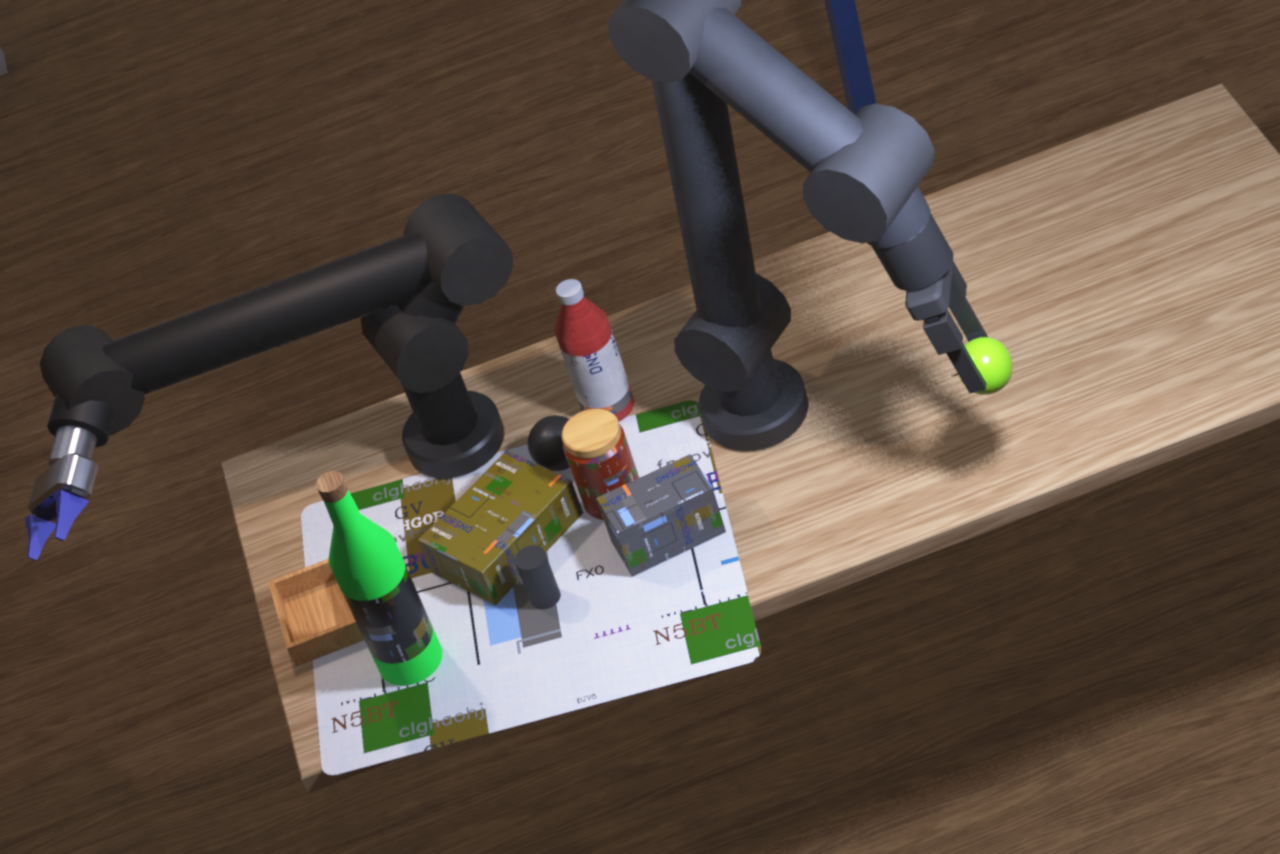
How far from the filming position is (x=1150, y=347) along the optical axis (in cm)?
306.1

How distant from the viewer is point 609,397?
123.84 inches

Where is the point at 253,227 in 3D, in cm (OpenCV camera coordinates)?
(-70.2, -36.2, 476.8)

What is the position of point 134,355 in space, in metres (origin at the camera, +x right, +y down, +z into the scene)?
(-0.587, -0.083, 3.049)

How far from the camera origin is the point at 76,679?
4077mm

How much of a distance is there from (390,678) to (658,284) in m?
1.575

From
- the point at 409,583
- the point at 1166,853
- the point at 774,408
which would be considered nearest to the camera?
the point at 409,583

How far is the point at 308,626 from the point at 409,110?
203.0 centimetres

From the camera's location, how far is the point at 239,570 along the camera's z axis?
416.3cm

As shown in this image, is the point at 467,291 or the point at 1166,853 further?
the point at 1166,853

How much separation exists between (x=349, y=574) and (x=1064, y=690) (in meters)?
1.223

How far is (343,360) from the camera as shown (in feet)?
14.623

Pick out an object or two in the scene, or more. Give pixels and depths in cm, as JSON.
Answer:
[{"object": "bottle", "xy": [591, 353], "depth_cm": 309.2}]

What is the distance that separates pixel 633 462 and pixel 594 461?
0.067 metres

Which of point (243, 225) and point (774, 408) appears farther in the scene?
point (243, 225)

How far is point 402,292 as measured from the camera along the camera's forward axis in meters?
3.030

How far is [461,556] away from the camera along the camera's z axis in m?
2.996

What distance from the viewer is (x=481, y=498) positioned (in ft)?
10.019
